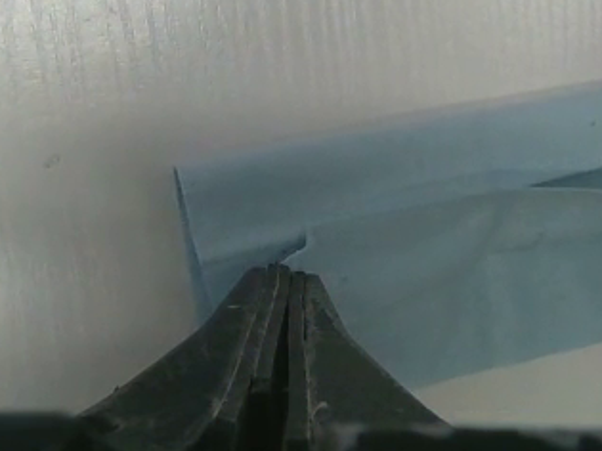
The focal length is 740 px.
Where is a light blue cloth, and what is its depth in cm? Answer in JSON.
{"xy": [497, 234], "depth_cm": 18.1}
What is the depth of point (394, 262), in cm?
17.6
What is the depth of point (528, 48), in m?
0.18
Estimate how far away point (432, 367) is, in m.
0.19
